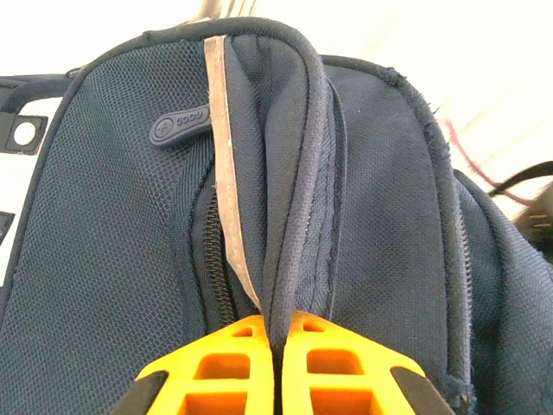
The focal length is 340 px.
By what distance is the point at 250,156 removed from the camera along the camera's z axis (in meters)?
0.101

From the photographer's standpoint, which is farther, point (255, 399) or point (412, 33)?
point (412, 33)

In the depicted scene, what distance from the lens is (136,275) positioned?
119 millimetres

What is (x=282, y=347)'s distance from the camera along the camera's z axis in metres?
0.073

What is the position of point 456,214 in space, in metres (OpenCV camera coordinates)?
(0.054, 0.003, 0.098)

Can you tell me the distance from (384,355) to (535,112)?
651 millimetres

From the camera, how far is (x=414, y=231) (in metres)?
0.104

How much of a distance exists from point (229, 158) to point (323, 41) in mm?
598

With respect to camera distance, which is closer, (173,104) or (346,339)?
(346,339)

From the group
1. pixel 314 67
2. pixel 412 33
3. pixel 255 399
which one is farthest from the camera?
pixel 412 33

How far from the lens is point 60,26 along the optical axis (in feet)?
1.328

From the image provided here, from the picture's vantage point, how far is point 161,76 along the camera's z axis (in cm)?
12.3

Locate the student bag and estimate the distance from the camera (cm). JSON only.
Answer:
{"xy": [389, 259], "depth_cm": 10.6}

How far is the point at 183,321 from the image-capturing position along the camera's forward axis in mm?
113

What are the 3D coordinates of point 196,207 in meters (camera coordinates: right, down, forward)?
(-0.026, 0.001, 0.114)

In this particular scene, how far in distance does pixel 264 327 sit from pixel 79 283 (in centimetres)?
8.2

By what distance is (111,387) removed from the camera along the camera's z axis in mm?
115

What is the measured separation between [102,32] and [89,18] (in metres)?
0.036
